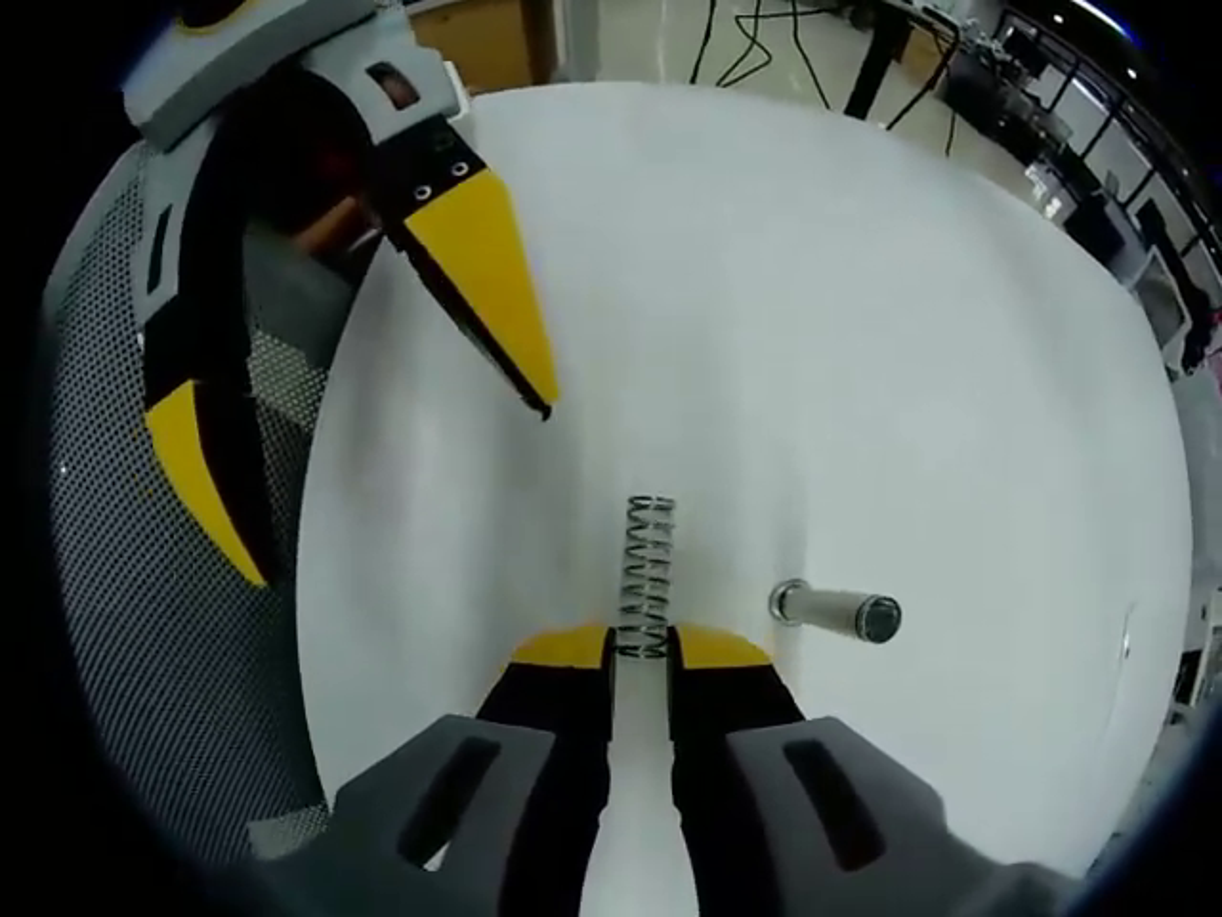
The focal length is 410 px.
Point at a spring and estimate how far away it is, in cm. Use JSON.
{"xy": [652, 514], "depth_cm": 13.5}
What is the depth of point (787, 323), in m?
0.16
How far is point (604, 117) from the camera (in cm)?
20.9
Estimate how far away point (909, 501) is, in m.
0.14
